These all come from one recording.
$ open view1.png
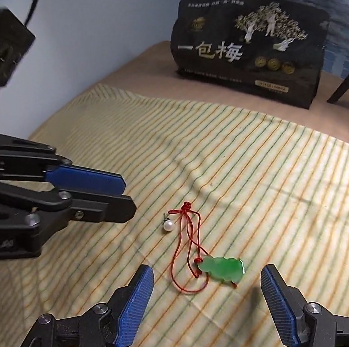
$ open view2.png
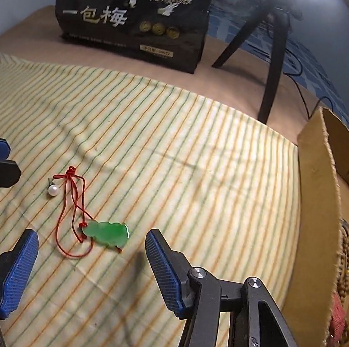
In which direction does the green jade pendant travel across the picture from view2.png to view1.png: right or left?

right

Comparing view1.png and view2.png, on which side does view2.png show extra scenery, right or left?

right

